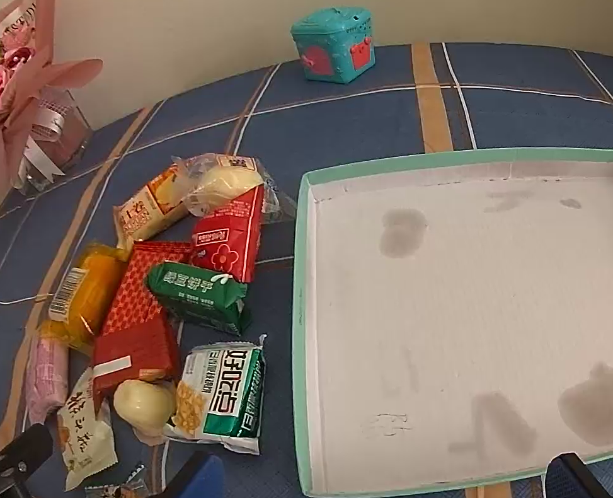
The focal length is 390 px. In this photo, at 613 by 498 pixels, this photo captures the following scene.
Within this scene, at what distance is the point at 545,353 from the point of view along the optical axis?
19.2 centimetres

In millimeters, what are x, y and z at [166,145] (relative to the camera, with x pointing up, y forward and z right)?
(140, 470, -183)

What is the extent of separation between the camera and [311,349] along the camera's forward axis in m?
0.233

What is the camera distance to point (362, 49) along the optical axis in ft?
1.420

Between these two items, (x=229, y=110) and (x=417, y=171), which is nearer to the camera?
(x=417, y=171)

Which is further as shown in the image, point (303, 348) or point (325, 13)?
point (325, 13)

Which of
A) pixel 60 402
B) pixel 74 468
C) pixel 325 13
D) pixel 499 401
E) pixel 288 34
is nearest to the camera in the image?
pixel 499 401

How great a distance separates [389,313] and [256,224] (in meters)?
0.108

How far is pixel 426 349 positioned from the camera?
216mm

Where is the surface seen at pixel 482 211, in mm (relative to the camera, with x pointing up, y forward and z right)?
(33, 270, 129)

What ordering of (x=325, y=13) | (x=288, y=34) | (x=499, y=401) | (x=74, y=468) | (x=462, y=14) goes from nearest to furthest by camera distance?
1. (x=499, y=401)
2. (x=74, y=468)
3. (x=325, y=13)
4. (x=462, y=14)
5. (x=288, y=34)

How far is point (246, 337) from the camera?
0.260m

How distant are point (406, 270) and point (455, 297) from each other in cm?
3.8

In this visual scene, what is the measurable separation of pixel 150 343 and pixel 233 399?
8.4 centimetres

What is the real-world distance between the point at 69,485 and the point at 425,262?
315mm

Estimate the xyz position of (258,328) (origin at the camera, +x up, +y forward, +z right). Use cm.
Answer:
(-5.3, 26.2, -3.4)

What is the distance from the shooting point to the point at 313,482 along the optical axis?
17.4cm

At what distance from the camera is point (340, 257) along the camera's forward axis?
27.6cm

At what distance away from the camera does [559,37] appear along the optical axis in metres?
0.443

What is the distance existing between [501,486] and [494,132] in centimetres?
30.2

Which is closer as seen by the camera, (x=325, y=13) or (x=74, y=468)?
(x=74, y=468)

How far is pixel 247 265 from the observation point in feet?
0.830

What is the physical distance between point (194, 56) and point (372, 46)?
302 millimetres
